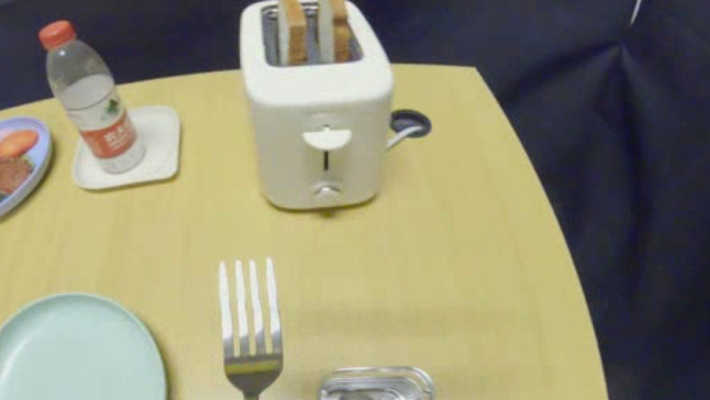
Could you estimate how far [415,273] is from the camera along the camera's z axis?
0.429m

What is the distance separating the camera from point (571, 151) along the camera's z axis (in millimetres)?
898

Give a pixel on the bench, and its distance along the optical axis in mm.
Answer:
(474,226), 477 mm

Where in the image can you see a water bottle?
(90,97)

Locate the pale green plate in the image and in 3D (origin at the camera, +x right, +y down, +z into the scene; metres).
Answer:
[72,389], at (-0.248, 0.187, 0.300)

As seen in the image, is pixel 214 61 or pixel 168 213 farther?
pixel 214 61

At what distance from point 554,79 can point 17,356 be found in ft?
3.276

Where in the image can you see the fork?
(252, 330)

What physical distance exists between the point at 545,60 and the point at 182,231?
2.480 feet

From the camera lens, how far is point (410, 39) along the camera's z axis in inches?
29.37

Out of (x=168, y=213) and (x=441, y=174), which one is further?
(x=441, y=174)

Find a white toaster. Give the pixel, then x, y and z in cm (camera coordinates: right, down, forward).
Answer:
(319, 108), at (-2.6, -8.4, 34.8)

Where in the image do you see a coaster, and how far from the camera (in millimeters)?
[159,144], 522 millimeters

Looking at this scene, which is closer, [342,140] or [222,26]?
[342,140]

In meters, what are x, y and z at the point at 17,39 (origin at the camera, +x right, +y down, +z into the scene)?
(-0.549, -0.362, 0.558)

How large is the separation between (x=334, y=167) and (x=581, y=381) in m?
0.338

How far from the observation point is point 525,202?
512 millimetres

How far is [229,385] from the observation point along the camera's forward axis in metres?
0.332

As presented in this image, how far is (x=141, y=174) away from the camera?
485mm

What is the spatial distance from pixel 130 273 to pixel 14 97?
0.579 metres

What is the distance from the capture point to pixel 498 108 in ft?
2.086

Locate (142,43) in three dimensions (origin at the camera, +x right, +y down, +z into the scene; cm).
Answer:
(-33.6, -32.3, 65.1)

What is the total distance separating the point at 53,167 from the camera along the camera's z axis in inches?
19.51
